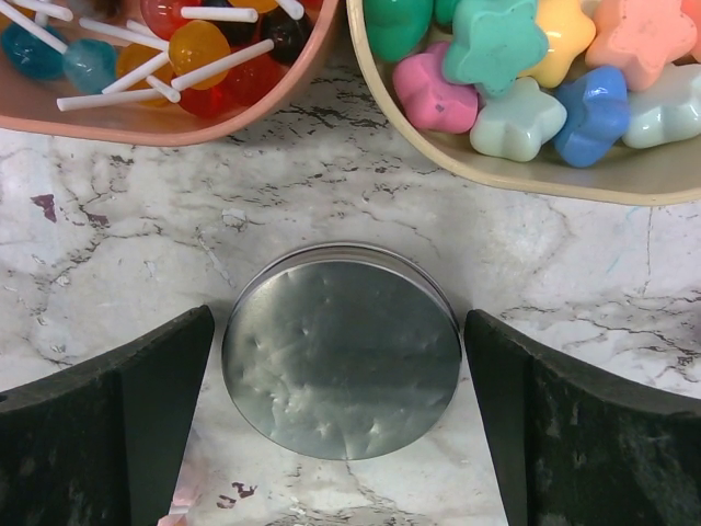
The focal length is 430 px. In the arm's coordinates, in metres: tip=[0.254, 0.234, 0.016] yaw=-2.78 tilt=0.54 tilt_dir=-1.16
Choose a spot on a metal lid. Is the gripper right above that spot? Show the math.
Metal lid: pixel (342, 353)
Where the gripper would land: (337, 322)
Gap right in the image ≈ 0.002 m
Gap up in the image ≈ -0.008 m
Image right, in the arm's axes = (cos(yaw), sin(yaw)) = (cos(-2.78), sin(-2.78)) = (-0.935, -0.354)
Image up, in the arm's axes = (-sin(yaw), cos(yaw)) = (0.354, -0.935)
Move = gap right · image right + gap up · image up = 0.002 · (-0.935, -0.354) + (-0.008) · (0.354, -0.935) = (-0.005, 0.007) m
Target = tip + move = (0.254, 0.234) + (-0.005, 0.007) = (0.249, 0.241) m
Distance to move = √((-0.005)² + 0.007²) = 0.009 m
Lined up (within 0.02 m)? 0.009 < 0.02, so yes
